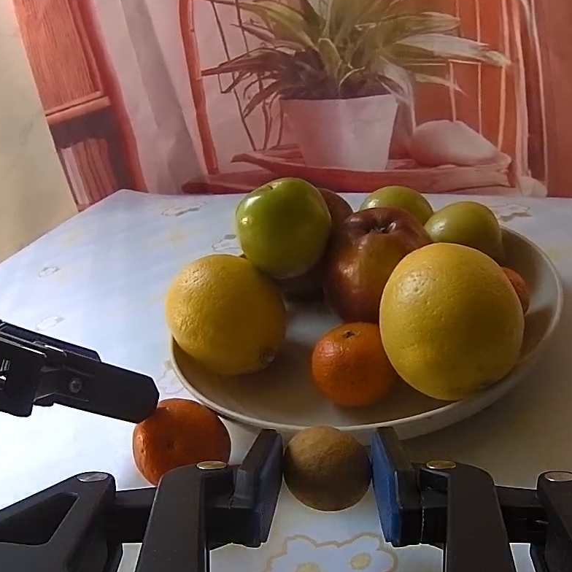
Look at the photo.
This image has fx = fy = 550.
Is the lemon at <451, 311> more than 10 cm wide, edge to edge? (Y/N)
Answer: N
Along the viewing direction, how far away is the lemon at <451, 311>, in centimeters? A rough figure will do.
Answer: Roughly 18 cm from the viewpoint.
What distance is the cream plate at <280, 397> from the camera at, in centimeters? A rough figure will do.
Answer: 25 cm.
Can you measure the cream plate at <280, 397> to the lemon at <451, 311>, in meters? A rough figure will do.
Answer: Somewhere around 0.10 m.
